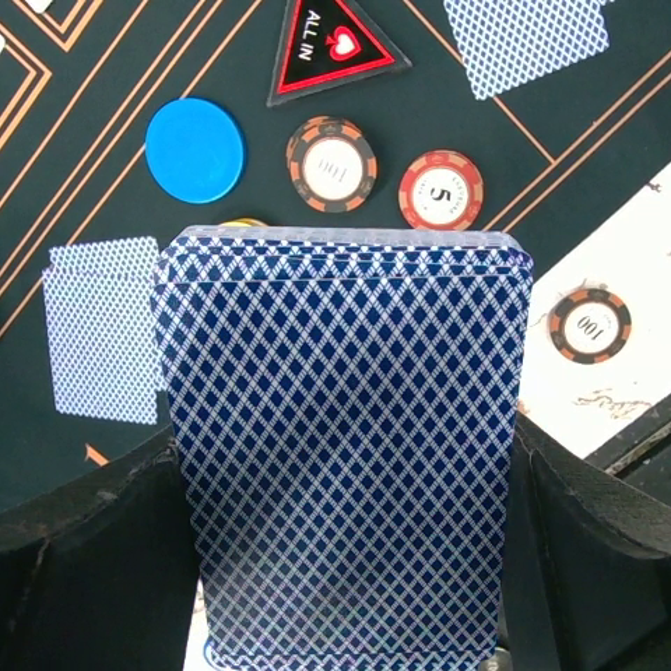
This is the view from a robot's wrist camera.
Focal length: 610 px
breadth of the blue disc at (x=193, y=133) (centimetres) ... 5.0
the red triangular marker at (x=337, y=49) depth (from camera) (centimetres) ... 27.7
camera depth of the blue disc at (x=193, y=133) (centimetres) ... 29.6
